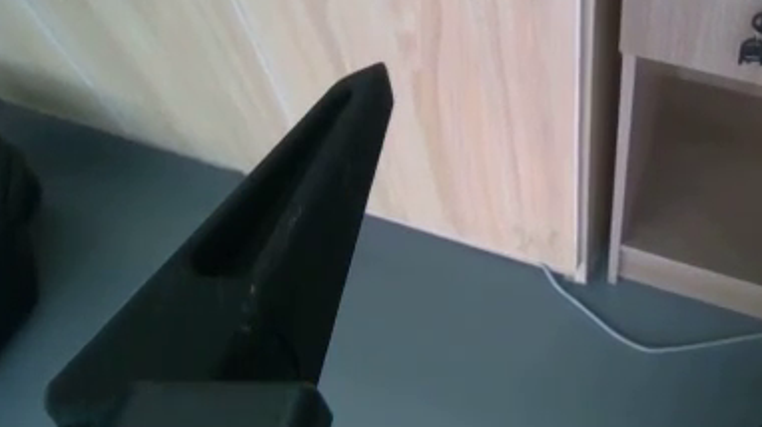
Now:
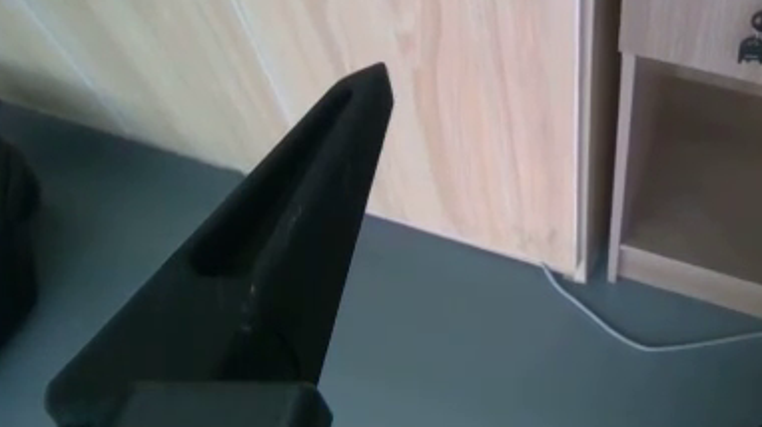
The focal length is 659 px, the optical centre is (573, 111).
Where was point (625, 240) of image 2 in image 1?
[625, 241]
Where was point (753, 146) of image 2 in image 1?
[753, 147]
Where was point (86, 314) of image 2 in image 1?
[87, 314]
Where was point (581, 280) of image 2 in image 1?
[581, 281]
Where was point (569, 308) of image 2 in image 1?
[569, 309]
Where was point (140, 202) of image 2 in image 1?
[141, 202]
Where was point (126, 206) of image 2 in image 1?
[127, 206]
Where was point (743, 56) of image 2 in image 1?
[743, 58]
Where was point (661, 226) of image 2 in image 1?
[661, 227]
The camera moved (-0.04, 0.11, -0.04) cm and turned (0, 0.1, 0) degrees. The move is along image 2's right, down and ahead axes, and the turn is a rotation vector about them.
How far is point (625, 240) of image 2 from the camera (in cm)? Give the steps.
In image 1: (625, 241)
Lens distortion: small
With the camera's turn undone = (625, 241) rotated by (0, -0.1, 0) degrees = (624, 241)
Disparity in x = 624 - 625 = -1 px, too small to triangulate
Estimated depth ~ 93.5 cm
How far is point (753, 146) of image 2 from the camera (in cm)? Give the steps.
In image 1: (753, 147)
Lens distortion: small
With the camera's turn undone = (753, 147) rotated by (0, -0.1, 0) degrees = (752, 147)
Disparity in x = 752 - 753 = -1 px, too small to triangulate
Estimated depth ~ 103.2 cm
